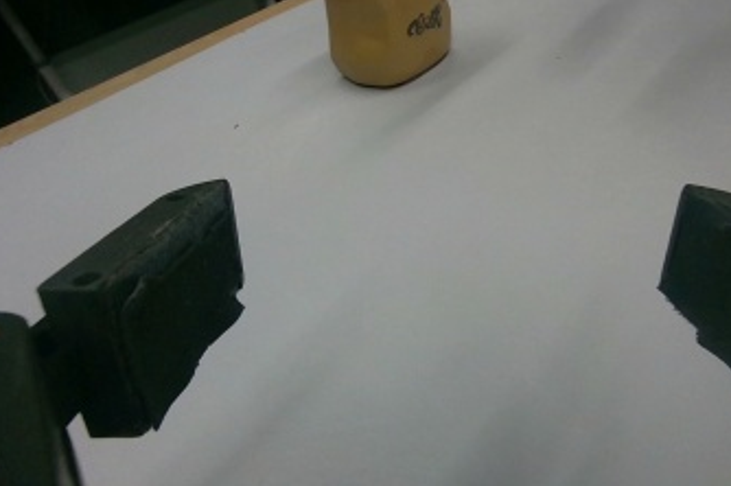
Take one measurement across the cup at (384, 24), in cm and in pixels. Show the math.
Actual size ≈ 7.7 cm
Edges: (329, 24), (449, 24)
Size in pixels = 449 − 329 = 120 px
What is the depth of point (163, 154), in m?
0.29
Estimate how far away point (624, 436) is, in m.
0.13
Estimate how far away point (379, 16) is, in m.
0.28
